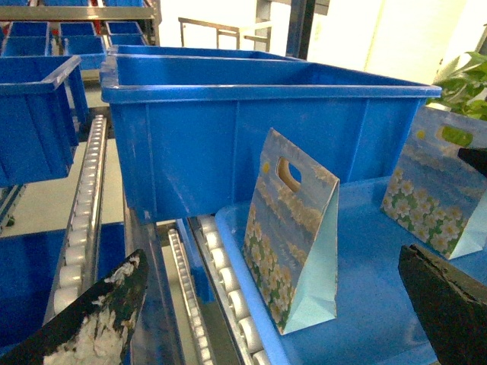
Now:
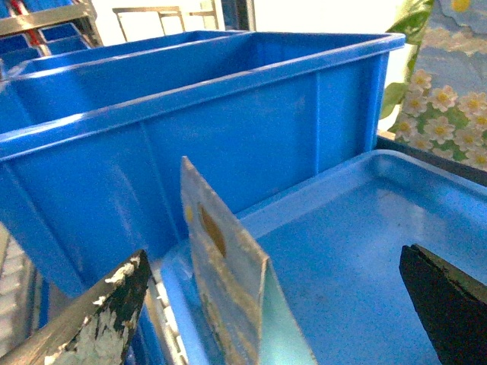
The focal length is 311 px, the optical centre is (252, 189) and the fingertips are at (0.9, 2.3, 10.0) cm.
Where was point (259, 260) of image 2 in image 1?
[332, 181]
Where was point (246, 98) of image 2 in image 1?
[310, 104]
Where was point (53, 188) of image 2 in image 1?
[166, 132]
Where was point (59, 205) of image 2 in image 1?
[164, 145]
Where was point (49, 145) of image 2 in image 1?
[177, 100]
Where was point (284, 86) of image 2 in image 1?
[341, 103]
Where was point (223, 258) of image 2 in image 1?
[293, 192]
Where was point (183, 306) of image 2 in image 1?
[234, 246]
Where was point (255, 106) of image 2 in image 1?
[315, 112]
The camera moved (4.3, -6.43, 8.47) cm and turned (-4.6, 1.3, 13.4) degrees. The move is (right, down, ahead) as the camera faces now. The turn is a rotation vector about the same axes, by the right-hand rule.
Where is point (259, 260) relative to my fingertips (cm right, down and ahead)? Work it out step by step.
In image 1: (332, 181)
Lens distortion: small
Corrected for the turn = (332, 181) rotated by (4.6, -1.3, -13.4) degrees = (318, 139)
Disparity in y = 139 - 260 = -121 px
Pixels from centre = 139 - 189 = -50 px
Depth = (focal length × move down - pixels from centre × move ahead) / disparity = (311 × (-6.43) - (-50) × 8.47) / (-121) = (-1999.73 - (-423.5)) / (-121) = -1576.23 / (-121) = 13.0 cm
Right of the camera = (x - centre x) × depth / focal length = (259 - 252) × 13.0 / 311 = 0.3 cm
Down from the camera = (y - centre y) × depth / focal length = (260 - 189) × 13.0 / 311 = 3.0 cm
From the fingertips = (right, down, depth) - fingertips = (0.3, 3.0, 13.0) - (0.9, 2.3, 10.0) = (-0.6, 0.7, 3.0) cm
If I closed now, would that point be between the fingertips? no
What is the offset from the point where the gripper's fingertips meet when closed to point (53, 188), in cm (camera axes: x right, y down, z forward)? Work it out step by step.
In image 1: (166, 132)
Lens distortion: small
Corrected for the turn = (166, 132) rotated by (4.6, -1.3, -13.4) degrees = (143, 128)
Disparity in x = 143 - 53 = 90 px
Pixels from centre = 143 - 252 = -109 px
Depth = (focal length × move right - pixels from centre × move ahead) / disparity = (311 × 4.3 - (-109) × 8.47) / 90 = (1337.3 - (-923.23)) / 90 = 2260.53 / 90 = 25.1 cm
Right of the camera ≈ -16.3 cm
Down from the camera ≈ 0.0 cm
From the fingertips = (right, down, depth) - fingertips = (-16.3, 0.0, 25.1) - (0.9, 2.3, 10.0) = (-17.2, -2.3, 15.1) cm
If I closed now, would that point be between the fingertips? no
